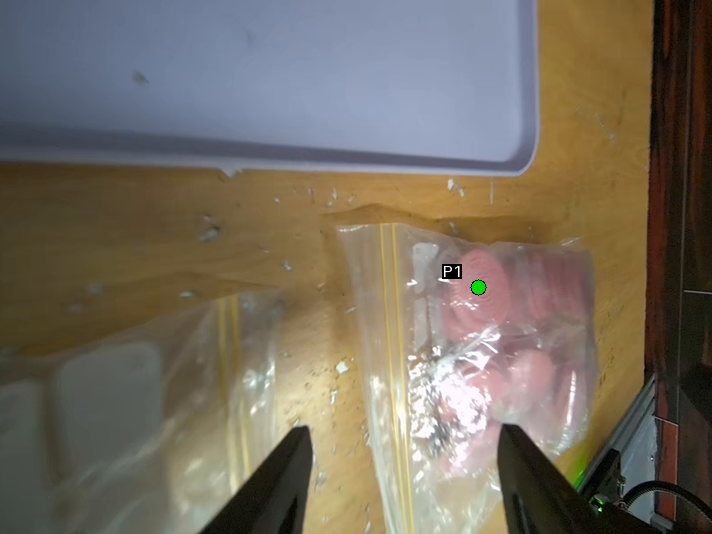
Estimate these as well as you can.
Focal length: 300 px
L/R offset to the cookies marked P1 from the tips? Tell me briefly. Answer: It comes to 1.7 in to the right.
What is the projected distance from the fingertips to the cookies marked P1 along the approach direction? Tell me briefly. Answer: That'd be 3.2 in.
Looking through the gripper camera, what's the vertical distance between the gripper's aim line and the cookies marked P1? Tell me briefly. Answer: 0.2 in up in the wrist view.
